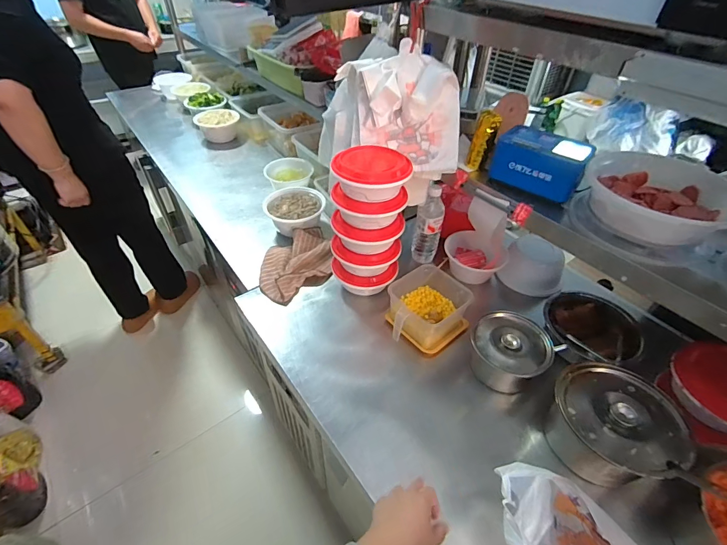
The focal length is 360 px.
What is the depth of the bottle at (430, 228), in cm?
97.1
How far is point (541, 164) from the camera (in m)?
0.708
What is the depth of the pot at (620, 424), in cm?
62.8
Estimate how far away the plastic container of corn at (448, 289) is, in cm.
82.6
